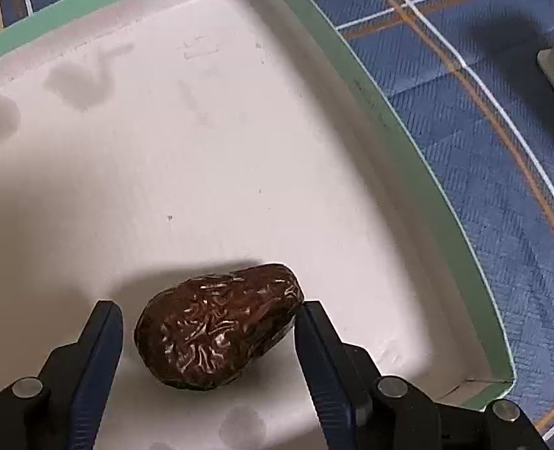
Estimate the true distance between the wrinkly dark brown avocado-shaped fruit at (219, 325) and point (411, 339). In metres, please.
0.075 metres
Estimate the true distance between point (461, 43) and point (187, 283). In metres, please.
0.186 metres
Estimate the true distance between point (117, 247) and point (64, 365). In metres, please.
0.078 metres
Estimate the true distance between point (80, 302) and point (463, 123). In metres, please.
0.186 metres
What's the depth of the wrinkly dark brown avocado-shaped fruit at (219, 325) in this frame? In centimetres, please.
11.5 centimetres
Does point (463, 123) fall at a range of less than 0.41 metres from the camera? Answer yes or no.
yes
